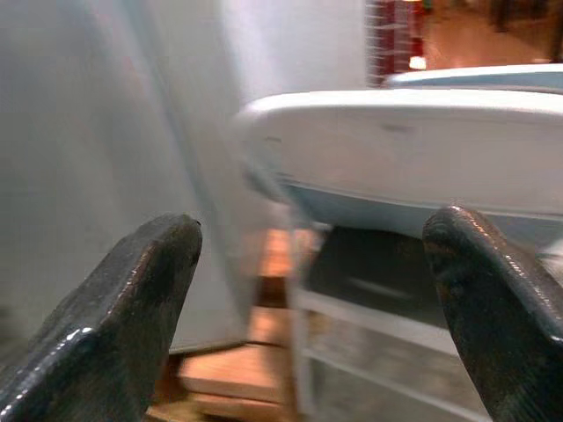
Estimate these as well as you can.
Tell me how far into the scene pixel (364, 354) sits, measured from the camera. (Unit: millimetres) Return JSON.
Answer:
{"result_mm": 802}
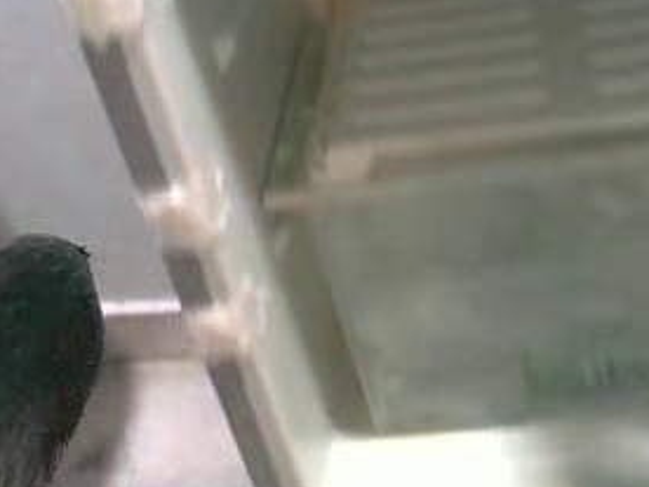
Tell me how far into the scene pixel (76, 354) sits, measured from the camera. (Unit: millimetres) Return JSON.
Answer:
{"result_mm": 99}
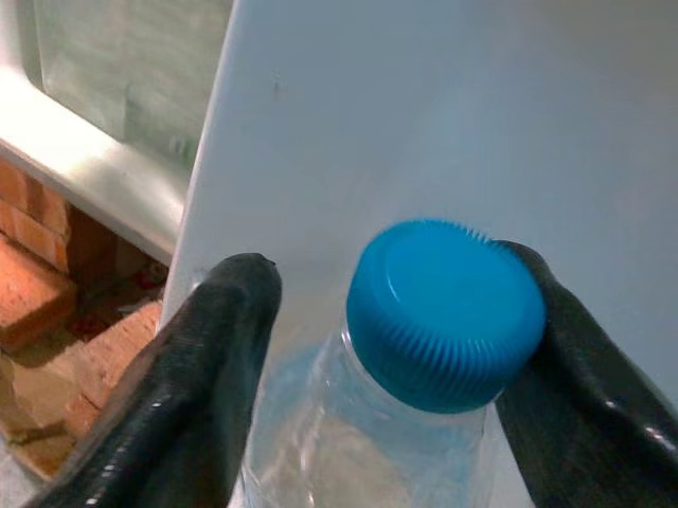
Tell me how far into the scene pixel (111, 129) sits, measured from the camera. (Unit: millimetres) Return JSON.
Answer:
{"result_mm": 479}
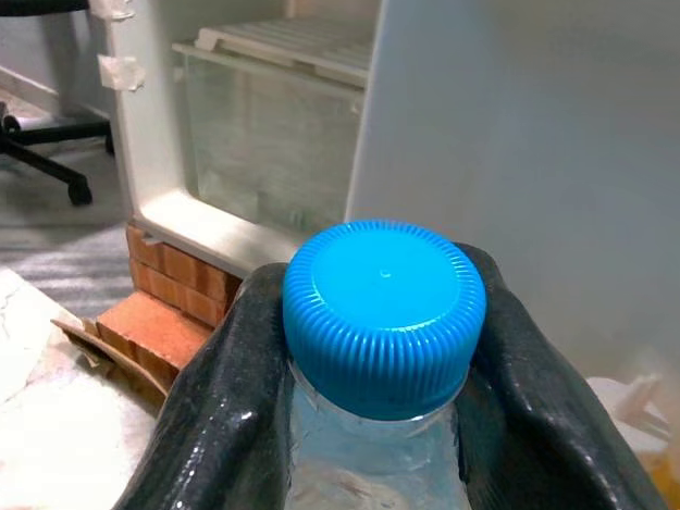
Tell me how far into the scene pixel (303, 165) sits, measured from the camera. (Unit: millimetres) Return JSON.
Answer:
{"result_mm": 571}
